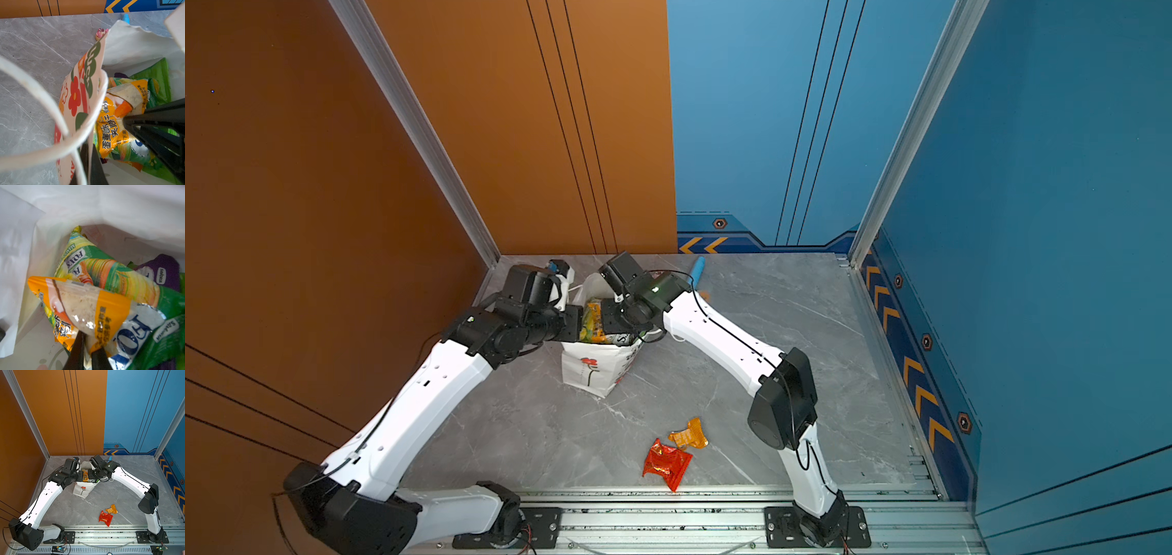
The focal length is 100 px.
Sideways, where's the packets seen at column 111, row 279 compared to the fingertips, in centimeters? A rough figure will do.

Right by 2cm

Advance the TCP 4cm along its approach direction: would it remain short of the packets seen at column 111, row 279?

No

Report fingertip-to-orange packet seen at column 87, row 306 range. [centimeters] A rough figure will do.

4cm

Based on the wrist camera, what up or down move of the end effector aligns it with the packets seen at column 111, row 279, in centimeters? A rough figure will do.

Up by 4cm

